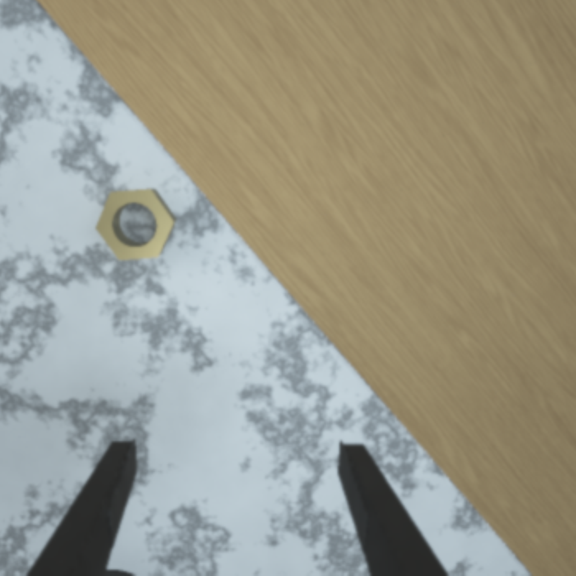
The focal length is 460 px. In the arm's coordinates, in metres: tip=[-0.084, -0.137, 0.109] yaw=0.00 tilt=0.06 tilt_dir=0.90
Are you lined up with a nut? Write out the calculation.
Nut: pixel (120, 239)
Going straight down, the gripper lands at: (227, 323)
Offset right in the image ≈ -0.062 m
Offset up in the image ≈ 0.056 m
Image right, in the arm's axes = (cos(yaw), sin(yaw)) = (cos(0.00), sin(0.00)) = (1.000, 0.000)
Image up, in the arm's axes = (-sin(yaw), cos(yaw)) = (0.000, 1.000)
Move = offset right × image right + offset up × image up = -0.062 × (1.000, 0.000) + 0.056 × (0.000, 1.000) = (-0.062, 0.056) m
New position = tip + move = (-0.084, -0.137) + (-0.062, 0.056) = (-0.146, -0.081) m
Length of the move = √((-0.062)² + 0.056²) = 0.084 m
Lined up (within 0.02 m)? 0.084 ≥ 0.02, so no
